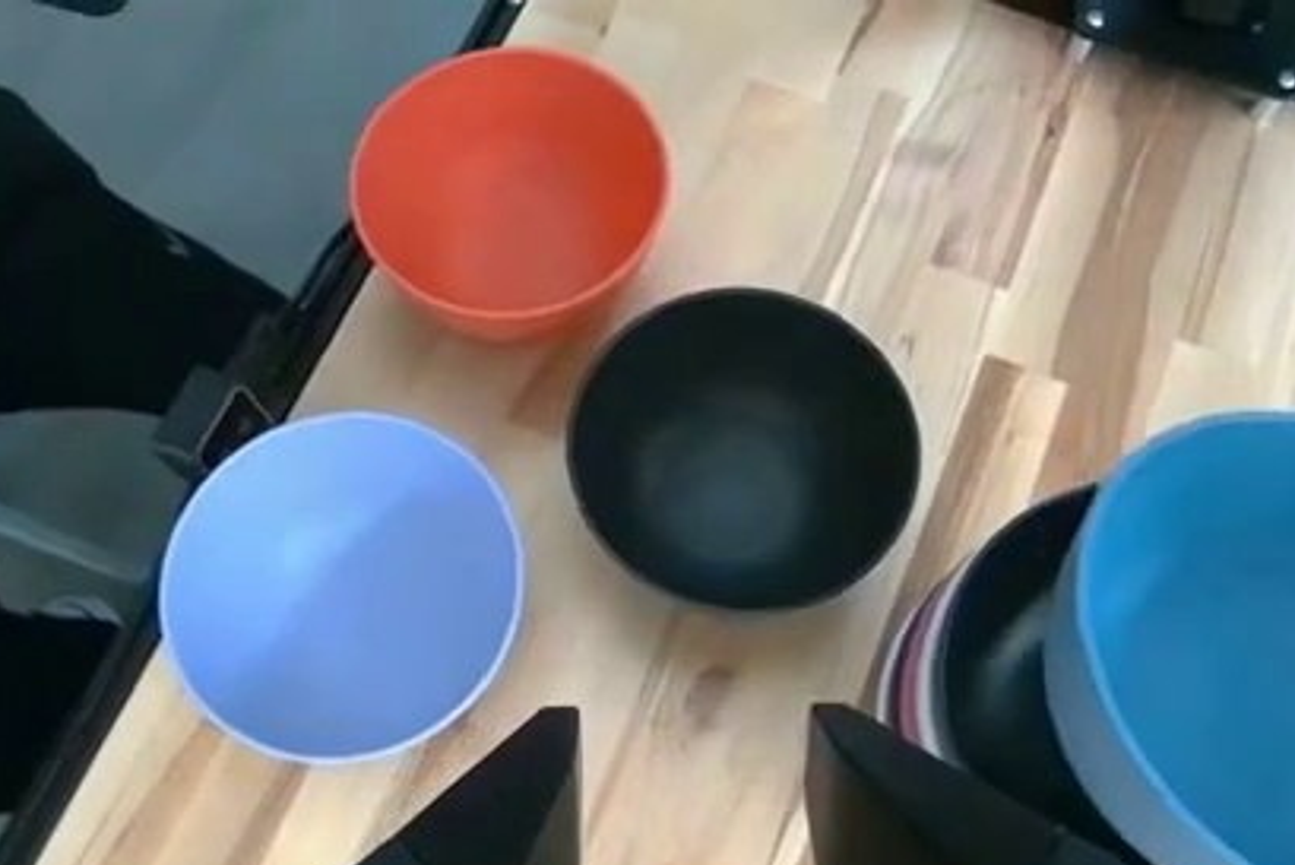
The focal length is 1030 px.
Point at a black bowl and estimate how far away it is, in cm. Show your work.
Location: (739, 429)
Edges: (587, 386), (908, 514)
Span in pixels = √((908 - 587)² + (514 - 386)²) = 346 px
Real span ≈ 14.9 cm
Distance = focal length × real span / span in pixels = 1030 × 14.9 / 346 = 44.4 cm
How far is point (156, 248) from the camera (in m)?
0.725
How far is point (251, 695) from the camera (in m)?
0.428
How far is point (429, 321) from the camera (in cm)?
53.9
